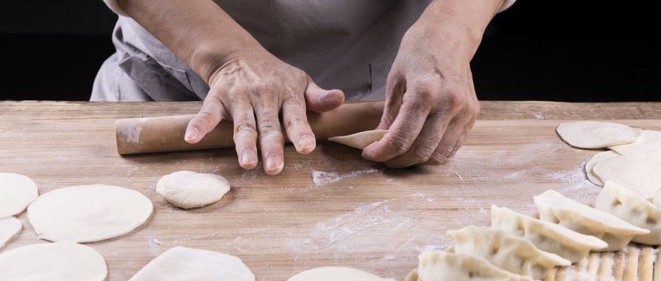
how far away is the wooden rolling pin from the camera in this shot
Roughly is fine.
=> 0.56m.
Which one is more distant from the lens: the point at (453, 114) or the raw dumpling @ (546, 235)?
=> The point at (453, 114).
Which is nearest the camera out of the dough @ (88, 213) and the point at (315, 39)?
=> The dough @ (88, 213).
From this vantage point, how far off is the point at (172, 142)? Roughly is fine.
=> 0.55m.
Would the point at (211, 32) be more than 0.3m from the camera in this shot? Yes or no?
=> Yes.
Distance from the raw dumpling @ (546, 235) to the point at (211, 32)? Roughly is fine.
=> 0.34m.
